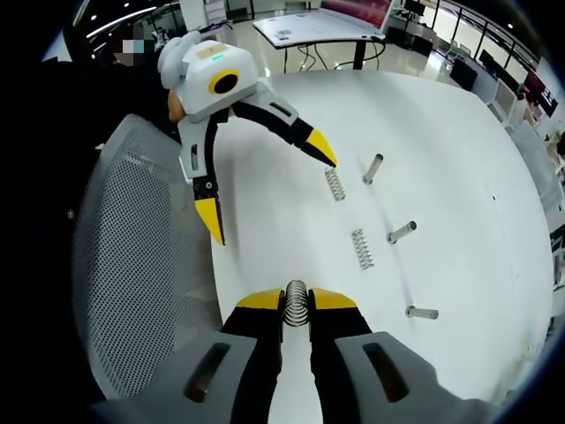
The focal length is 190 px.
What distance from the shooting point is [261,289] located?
0.698 feet

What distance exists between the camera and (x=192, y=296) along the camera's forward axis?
0.211m

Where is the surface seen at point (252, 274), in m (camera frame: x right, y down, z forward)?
(-0.048, 0.083, 0.221)

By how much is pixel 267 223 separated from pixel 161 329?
0.660 feet

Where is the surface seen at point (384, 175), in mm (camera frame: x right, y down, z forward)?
(150, -52, 269)

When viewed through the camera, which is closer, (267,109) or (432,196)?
(267,109)

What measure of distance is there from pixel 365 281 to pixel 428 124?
394mm

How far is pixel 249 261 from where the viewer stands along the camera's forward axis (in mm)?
228

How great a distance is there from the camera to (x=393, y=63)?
1578 mm

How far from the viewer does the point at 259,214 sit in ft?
0.835

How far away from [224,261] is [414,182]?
1.038ft

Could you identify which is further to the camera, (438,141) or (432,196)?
(438,141)

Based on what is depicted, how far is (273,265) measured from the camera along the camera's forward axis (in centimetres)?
22.5

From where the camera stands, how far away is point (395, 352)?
42 millimetres

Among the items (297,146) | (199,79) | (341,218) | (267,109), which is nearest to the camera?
(199,79)

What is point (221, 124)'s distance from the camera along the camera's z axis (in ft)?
1.119

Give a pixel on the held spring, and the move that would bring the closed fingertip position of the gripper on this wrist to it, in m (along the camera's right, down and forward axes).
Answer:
(297, 302), offset (0.000, 0.000, -0.014)

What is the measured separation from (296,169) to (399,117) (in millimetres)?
279
